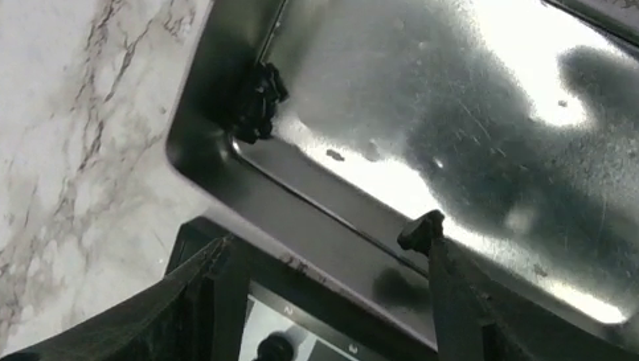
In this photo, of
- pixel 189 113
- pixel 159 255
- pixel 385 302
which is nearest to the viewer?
pixel 385 302

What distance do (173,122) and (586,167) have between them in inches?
5.90

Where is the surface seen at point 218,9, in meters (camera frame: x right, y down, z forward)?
(-0.034, -0.059, 0.201)

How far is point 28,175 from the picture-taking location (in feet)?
1.039

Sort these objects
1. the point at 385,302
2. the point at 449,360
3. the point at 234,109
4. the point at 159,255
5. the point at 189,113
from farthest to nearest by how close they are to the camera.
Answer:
1. the point at 159,255
2. the point at 234,109
3. the point at 189,113
4. the point at 385,302
5. the point at 449,360

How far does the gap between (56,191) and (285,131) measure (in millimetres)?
141

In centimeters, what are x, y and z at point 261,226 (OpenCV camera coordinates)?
(-2.0, 1.6, 20.6)

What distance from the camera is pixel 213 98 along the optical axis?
0.752 ft

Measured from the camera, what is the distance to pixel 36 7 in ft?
0.965

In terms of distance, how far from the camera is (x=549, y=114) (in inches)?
7.96

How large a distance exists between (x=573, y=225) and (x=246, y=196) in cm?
12.3

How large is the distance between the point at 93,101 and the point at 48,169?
1.96 inches

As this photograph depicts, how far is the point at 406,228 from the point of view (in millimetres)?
231

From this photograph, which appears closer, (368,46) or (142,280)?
(368,46)

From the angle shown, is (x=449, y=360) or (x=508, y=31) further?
(x=508, y=31)

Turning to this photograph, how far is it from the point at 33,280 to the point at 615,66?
31.1 cm

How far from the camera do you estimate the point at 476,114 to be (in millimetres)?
213

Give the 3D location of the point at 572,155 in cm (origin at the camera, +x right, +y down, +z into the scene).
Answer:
(9.1, -0.9, 20.1)

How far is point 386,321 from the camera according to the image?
0.239m

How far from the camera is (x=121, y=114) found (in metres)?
0.284

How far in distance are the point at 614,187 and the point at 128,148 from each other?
0.217m

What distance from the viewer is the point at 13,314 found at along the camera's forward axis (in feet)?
1.121

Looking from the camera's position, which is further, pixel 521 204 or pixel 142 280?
pixel 142 280
